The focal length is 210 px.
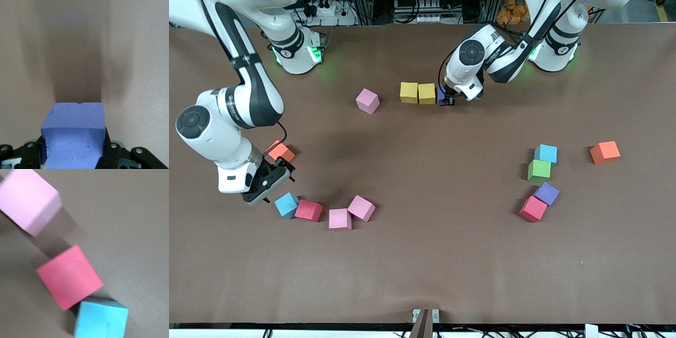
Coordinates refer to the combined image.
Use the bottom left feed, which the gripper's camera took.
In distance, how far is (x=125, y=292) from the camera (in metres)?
0.315

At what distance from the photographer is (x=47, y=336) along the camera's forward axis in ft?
1.000

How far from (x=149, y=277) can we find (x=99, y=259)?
0.081 metres

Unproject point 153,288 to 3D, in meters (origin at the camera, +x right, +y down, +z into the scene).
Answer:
(0.105, 0.054, 0.317)

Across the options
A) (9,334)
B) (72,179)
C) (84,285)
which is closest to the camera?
(84,285)

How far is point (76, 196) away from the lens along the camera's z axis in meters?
0.325

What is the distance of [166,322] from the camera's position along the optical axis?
313 millimetres

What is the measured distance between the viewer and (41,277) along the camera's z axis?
0.833 ft

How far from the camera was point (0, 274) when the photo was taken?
0.310 m

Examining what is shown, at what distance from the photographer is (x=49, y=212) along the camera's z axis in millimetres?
292

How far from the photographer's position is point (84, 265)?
256 millimetres

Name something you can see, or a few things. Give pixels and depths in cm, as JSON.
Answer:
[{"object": "light blue block", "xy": [101, 328], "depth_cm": 25.2}, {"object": "red block", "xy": [69, 276], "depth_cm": 25.4}]

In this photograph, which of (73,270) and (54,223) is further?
(54,223)

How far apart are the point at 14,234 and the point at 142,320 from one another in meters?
0.232

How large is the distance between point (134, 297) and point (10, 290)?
18.5 cm

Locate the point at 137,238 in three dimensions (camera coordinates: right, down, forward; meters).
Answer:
(0.080, -0.023, 0.323)

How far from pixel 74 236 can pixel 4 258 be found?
0.109 meters

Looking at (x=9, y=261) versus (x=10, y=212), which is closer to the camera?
(x=10, y=212)
